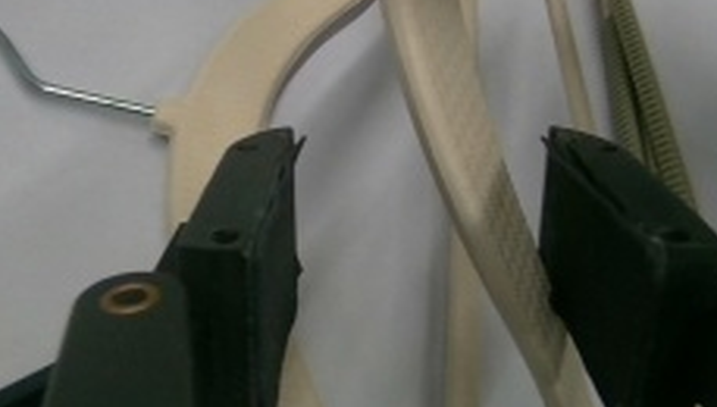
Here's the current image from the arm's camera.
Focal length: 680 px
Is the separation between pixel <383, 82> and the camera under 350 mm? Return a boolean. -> True
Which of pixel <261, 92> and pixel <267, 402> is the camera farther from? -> Pixel <261, 92>
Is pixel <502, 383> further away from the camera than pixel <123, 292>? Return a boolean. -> True
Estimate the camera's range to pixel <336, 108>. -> 170 mm
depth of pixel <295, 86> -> 169 mm
